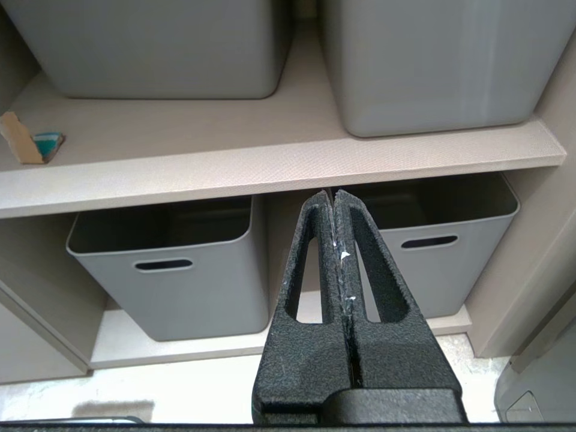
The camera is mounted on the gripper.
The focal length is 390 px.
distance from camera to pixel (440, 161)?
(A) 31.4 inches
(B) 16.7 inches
B
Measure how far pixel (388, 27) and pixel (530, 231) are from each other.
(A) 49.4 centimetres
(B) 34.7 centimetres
B
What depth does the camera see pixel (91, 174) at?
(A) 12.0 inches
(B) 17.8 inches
B
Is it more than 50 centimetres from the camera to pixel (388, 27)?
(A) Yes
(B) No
B
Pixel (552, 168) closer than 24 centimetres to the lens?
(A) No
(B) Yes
A
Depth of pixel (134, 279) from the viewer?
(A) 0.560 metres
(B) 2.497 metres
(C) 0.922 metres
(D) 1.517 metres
A
